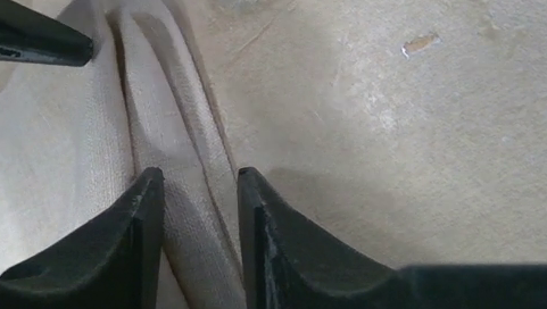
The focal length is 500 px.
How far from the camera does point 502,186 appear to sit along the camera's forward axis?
0.13 meters

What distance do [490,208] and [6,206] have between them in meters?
0.18

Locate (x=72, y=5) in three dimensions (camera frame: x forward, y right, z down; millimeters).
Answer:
(193, -83, -62)

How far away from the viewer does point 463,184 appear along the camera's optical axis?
0.13 m

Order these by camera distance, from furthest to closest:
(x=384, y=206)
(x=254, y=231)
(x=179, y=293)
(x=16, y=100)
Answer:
(x=16, y=100), (x=179, y=293), (x=384, y=206), (x=254, y=231)

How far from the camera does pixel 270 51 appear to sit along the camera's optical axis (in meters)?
0.15

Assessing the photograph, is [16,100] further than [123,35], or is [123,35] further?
[16,100]

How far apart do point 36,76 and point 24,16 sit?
60 millimetres

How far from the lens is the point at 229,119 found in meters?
0.16

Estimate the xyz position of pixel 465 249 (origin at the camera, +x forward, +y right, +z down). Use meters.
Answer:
(0.129, 0.046, 0.023)

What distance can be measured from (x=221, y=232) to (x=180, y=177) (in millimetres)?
23

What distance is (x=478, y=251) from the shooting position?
128 mm

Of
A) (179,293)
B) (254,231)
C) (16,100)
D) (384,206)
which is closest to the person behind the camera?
(254,231)

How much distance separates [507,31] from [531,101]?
1.8cm

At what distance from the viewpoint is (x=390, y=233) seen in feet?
0.45

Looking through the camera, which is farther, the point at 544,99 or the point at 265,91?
the point at 265,91

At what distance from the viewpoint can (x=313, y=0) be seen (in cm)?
14.9

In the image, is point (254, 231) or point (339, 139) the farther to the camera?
point (339, 139)

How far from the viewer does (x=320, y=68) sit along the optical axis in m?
0.15

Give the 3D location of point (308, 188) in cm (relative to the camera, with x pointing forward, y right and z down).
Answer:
(14.7, 1.0, 1.0)

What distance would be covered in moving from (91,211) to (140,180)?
64mm

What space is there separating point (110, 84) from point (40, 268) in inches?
4.62

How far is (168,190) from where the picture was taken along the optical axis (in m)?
0.16
